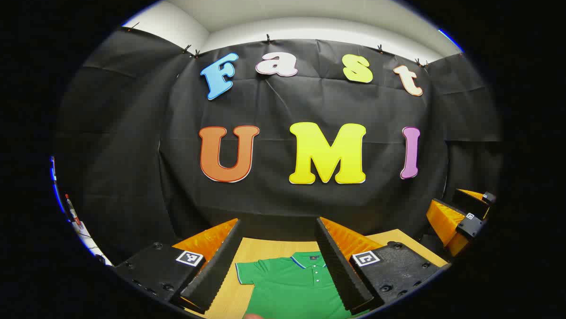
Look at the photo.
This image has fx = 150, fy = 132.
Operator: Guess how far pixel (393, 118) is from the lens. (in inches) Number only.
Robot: 23.9
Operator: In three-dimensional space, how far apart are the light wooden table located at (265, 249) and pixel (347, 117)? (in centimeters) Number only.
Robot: 75.7
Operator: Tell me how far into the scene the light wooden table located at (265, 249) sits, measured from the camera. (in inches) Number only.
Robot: 21.5
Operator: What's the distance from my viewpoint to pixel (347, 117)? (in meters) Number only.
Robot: 0.617
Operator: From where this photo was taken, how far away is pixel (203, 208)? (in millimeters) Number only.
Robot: 633
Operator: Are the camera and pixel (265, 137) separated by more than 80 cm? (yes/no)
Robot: No
